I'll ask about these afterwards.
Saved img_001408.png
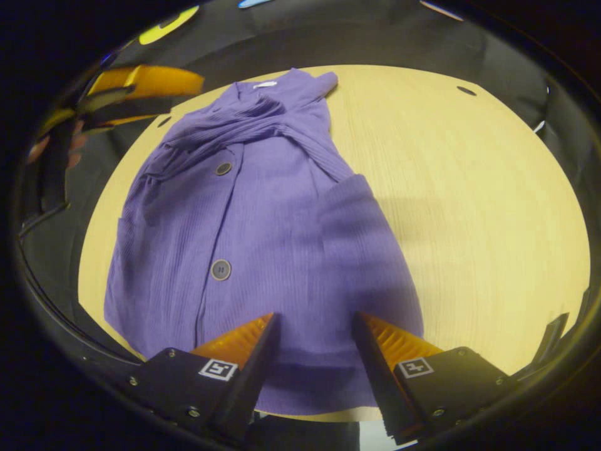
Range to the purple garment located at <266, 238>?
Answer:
It's about 16.6 cm away.
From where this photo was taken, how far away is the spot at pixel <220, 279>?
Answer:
15.9 cm.
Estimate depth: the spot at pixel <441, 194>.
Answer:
The camera is 15.3 cm from the spot at pixel <441, 194>.
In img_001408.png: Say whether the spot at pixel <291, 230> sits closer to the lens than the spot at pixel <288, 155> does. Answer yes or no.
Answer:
Yes.
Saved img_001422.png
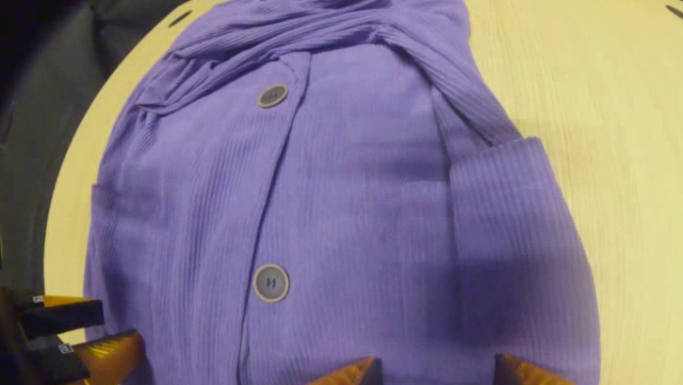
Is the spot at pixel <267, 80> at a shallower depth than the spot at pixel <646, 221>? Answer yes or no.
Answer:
No.
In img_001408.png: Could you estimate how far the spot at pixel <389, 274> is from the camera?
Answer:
Approximately 11.5 cm.
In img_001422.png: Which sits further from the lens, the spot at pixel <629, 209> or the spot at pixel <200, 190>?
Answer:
the spot at pixel <200, 190>
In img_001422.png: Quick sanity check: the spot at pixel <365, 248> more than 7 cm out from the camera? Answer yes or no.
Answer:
Yes.
